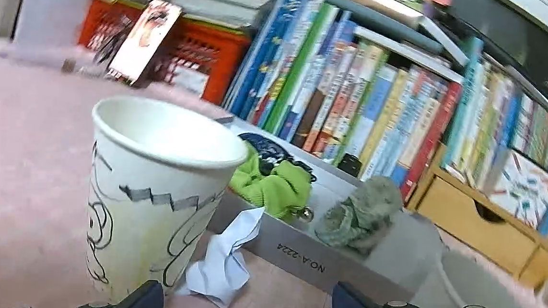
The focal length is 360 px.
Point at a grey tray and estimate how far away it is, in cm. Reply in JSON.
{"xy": [354, 262], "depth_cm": 23.1}
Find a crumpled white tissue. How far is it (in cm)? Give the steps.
Pixel: (222, 257)
Edges: (202, 296), (263, 209)
Apparent span = √((263 - 202)² + (296 - 209)²) = 106 px
Real span ≈ 5.8 cm
Distance = focal length × real span / apparent span = 360 × 5.8 / 106 = 19.7 cm
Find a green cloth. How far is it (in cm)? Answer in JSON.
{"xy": [273, 188], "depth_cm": 26.3}
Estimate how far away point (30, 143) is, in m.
0.260
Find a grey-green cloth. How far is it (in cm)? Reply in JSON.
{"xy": [364, 217], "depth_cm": 28.9}
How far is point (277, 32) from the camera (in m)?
0.549
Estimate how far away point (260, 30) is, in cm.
55.6
